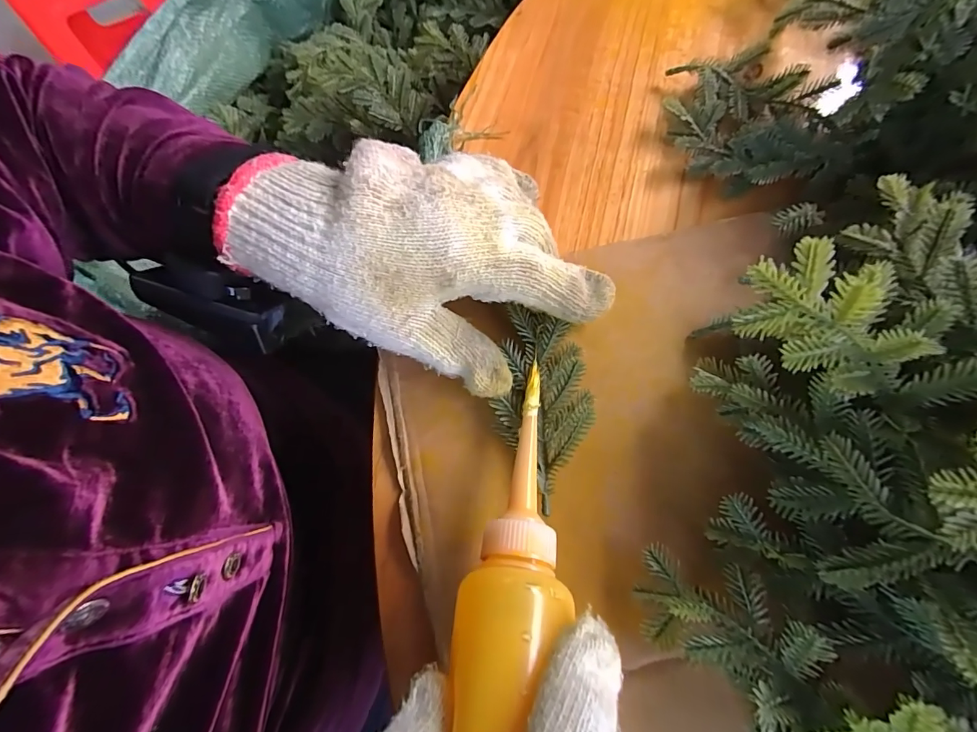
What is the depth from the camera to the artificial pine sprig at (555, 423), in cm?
21.8
